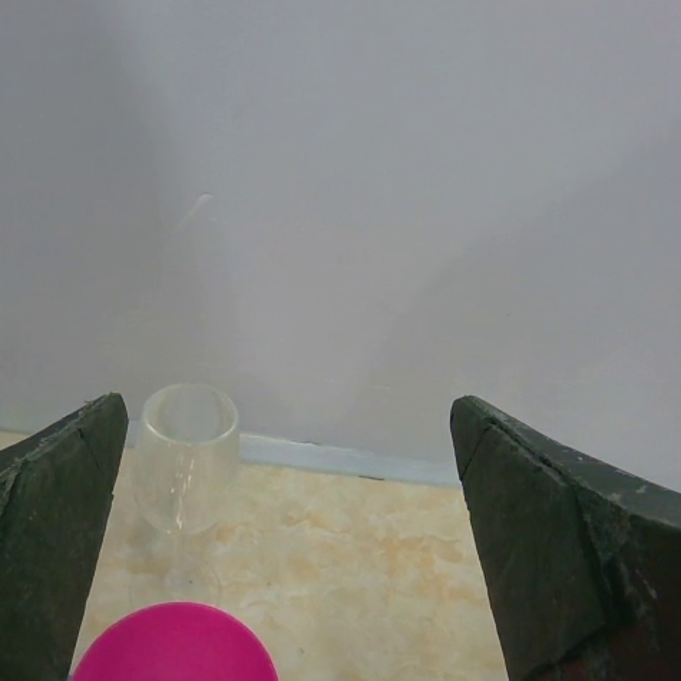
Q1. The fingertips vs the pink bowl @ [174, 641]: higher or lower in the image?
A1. Higher

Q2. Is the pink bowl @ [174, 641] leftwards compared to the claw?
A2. Yes

